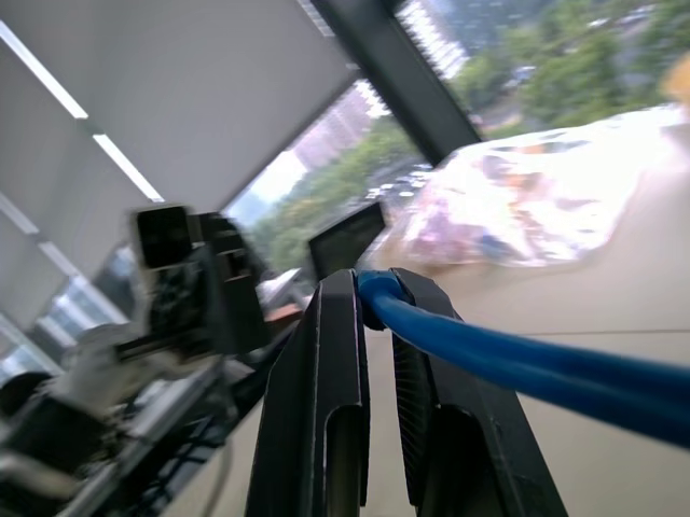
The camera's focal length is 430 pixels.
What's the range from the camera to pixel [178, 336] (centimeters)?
It's about 26.0 cm away.
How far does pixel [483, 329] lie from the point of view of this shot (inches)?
About 2.3 in.
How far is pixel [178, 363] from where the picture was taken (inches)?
It's 10.9 in away.
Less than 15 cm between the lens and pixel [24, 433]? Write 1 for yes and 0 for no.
0
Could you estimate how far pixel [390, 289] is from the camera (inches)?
The depth is 3.3 in.
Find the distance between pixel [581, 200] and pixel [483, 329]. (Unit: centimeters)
Around 43.0 cm, point to point.
